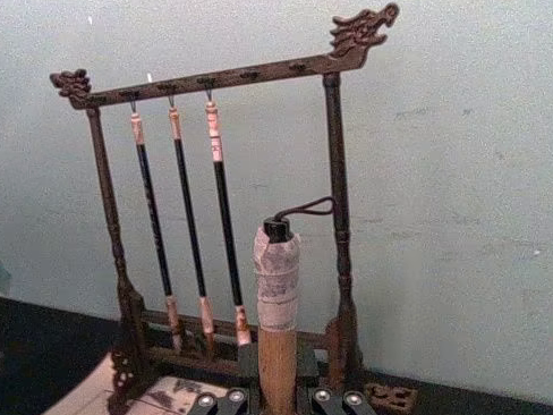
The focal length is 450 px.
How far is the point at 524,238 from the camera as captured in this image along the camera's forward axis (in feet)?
1.352

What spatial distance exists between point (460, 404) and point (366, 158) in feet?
0.864

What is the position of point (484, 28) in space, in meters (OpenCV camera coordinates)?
(0.172, -0.148, 0.379)

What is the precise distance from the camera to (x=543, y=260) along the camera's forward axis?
41.0cm

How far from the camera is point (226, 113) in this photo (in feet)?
1.687

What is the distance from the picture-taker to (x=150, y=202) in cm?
42.2

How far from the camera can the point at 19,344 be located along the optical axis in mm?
671

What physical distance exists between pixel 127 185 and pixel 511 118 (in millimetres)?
475

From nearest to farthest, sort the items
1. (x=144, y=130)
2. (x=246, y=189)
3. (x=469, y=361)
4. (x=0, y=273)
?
1. (x=469, y=361)
2. (x=246, y=189)
3. (x=144, y=130)
4. (x=0, y=273)

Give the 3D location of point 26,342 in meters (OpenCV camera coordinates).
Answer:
(-0.390, 0.212, 0.671)

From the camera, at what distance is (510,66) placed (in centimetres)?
37.8

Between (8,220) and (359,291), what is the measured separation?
650mm

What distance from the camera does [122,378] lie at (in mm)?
510

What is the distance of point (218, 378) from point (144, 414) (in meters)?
0.092

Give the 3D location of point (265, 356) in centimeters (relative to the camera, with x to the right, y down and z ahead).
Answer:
(-0.3, 4.7, 13.9)

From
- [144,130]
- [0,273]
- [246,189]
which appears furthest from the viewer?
[0,273]

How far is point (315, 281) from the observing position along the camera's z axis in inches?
20.64

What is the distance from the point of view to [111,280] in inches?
27.51

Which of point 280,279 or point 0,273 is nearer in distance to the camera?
point 280,279

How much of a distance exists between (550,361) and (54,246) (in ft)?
2.352

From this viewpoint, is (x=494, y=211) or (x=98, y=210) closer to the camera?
(x=494, y=211)

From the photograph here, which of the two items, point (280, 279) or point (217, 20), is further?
point (217, 20)

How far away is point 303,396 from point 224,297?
18.34 inches
